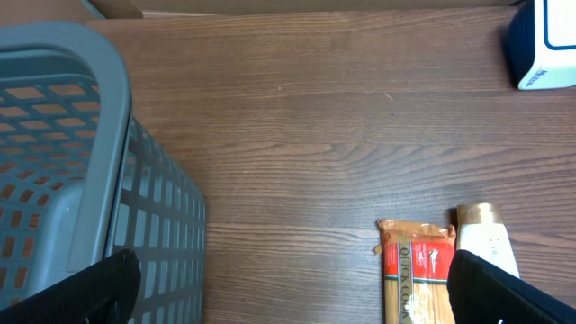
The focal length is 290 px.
1. Looking at the image, is the pasta pack at (417,242) situated on the gripper's left or right?
right
2. how far left or right do the fingers have to go to be in line with the grey basket at (101,197)
Roughly is fine.
0.10 m left
3. The pasta pack at (417,242) — how far ahead of the fingertips along the approach axis? Roughly is fine.
0.21 m
